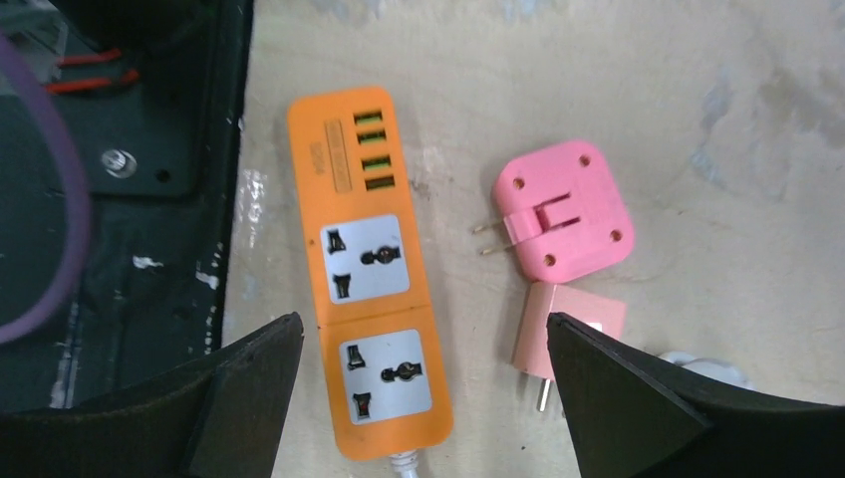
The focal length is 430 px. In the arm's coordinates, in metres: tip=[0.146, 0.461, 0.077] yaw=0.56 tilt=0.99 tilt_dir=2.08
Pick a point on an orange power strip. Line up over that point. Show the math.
Orange power strip: pixel (380, 344)
Going straight down, the gripper lands at: (419, 321)
Gap right in the image ≈ -0.016 m
Gap up in the image ≈ -0.009 m
Image right, in the arm's axes = (cos(yaw), sin(yaw)) = (cos(0.56), sin(0.56)) = (0.847, 0.531)
Image up, in the arm's axes = (-sin(yaw), cos(yaw)) = (-0.531, 0.847)
Move = gap right × image right + gap up × image up = -0.016 × (0.847, 0.531) + (-0.009) × (-0.531, 0.847) = (-0.009, -0.016) m
New position = tip + move = (0.146, 0.461) + (-0.009, -0.016) = (0.137, 0.445) m
Length of the move = √((-0.009)² + (-0.016)²) = 0.018 m
Lined up to begin with (within 0.02 m)? 0.018 < 0.02, so yes
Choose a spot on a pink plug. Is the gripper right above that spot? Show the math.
Pink plug: pixel (558, 199)
Going straight down, the gripper lands at: (419, 321)
Gap right in the image ≈ 0.069 m
Gap up in the image ≈ 0.059 m
Image right, in the arm's axes = (cos(yaw), sin(yaw)) = (cos(0.56), sin(0.56)) = (0.847, 0.531)
Image up, in the arm's axes = (-sin(yaw), cos(yaw)) = (-0.531, 0.847)
Move = gap right × image right + gap up × image up = 0.069 × (0.847, 0.531) + 0.059 × (-0.531, 0.847) = (0.027, 0.087) m
New position = tip + move = (0.146, 0.461) + (0.027, 0.087) = (0.173, 0.548) m
Length of the move = √(0.027² + 0.087²) = 0.091 m
Lined up (within 0.02 m)? 0.091 ≥ 0.02, so no
